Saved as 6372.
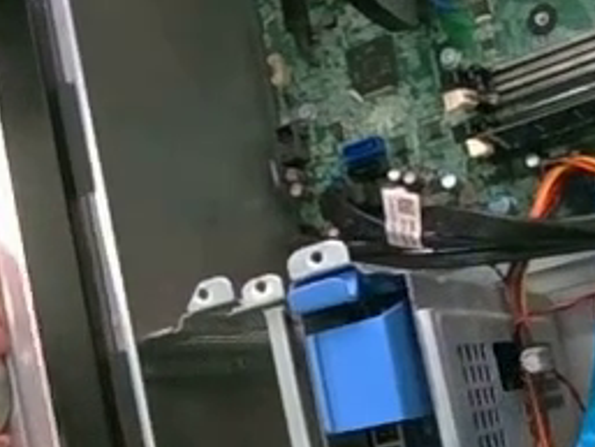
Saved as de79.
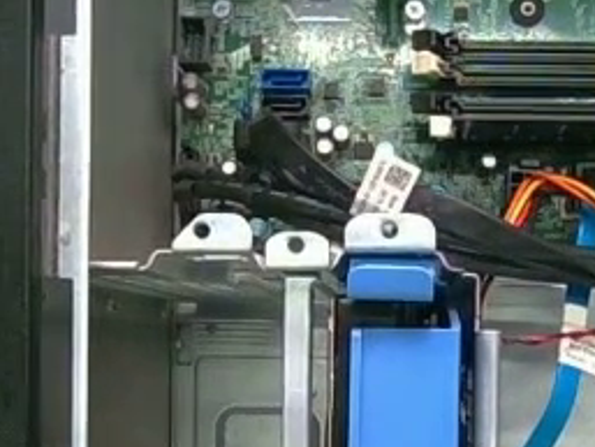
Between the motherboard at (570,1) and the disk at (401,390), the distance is 199 mm.
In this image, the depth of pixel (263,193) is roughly 277 mm.
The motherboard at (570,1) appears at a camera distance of 323 mm.
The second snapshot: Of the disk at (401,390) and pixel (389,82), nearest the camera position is the disk at (401,390).
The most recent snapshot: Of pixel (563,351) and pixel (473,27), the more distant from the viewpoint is pixel (473,27).
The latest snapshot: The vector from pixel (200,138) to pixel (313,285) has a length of 156 mm.
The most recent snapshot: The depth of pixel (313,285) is 182 mm.
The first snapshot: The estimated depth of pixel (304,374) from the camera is 242 mm.
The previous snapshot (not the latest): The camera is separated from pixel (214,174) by 345 mm.
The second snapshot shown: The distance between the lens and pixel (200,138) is 328 mm.
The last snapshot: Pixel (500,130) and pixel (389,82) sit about 44 mm from each other.
